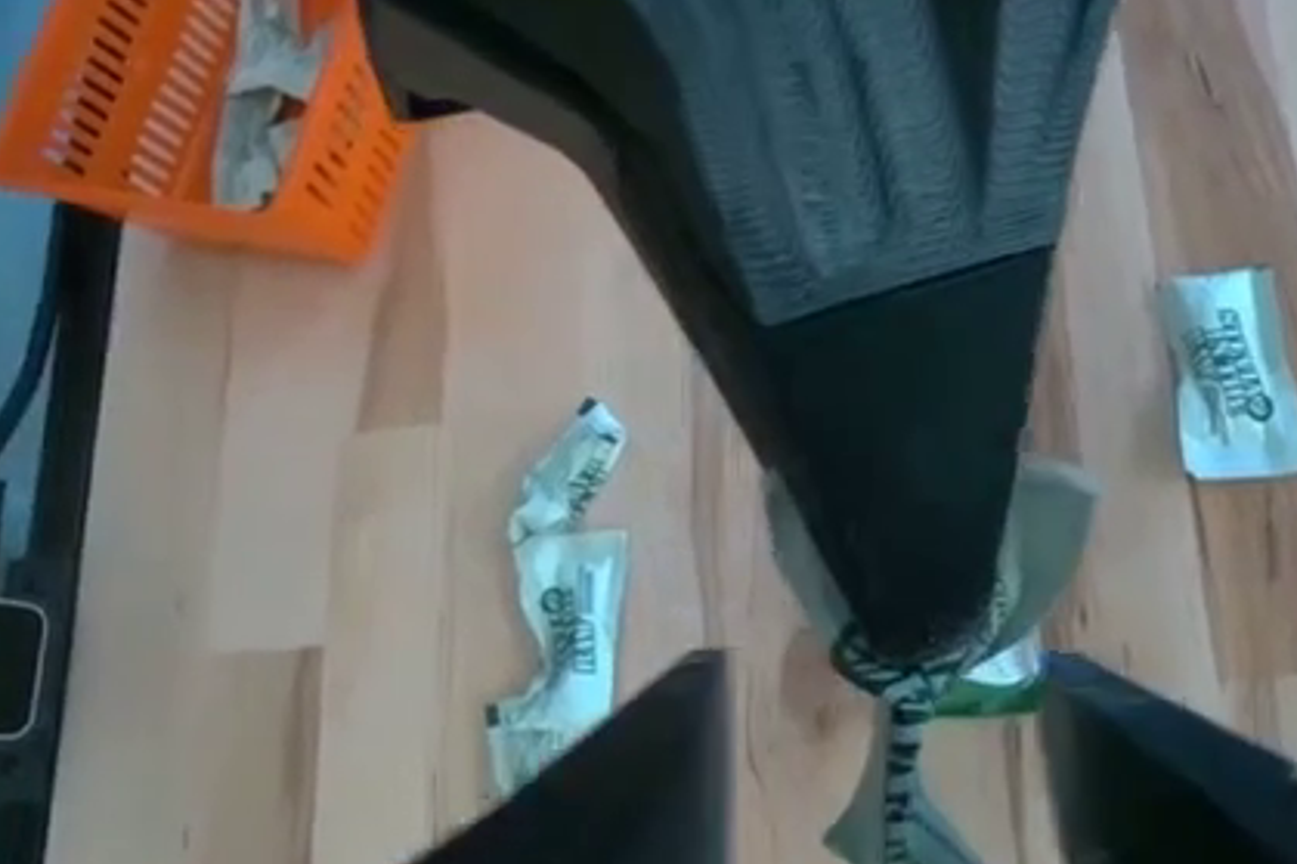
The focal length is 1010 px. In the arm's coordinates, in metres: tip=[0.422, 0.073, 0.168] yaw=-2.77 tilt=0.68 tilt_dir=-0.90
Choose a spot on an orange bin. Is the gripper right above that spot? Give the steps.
Orange bin: at (116, 109)
Going straight down, the gripper lands at: (897, 687)
Error right in the picture ≈ -0.280 m
Error up in the picture ≈ 0.215 m
Picture right, in the arm's axes = (cos(yaw), sin(yaw)) = (cos(-2.77), sin(-2.77)) = (-0.932, -0.363)
Picture up, in the arm's axes = (-sin(yaw), cos(yaw)) = (0.363, -0.932)
Move = error right × picture right + error up × picture up = -0.280 × (-0.932, -0.363) + 0.215 × (0.363, -0.932) = (0.339, -0.099) m
Goal = tip + move = (0.422, 0.073) + (0.339, -0.099) = (0.761, -0.026) m
Distance to move = √(0.339² + (-0.099)²) = 0.353 m
Lined up (within 0.02 m)? 0.353 ≥ 0.02, so no
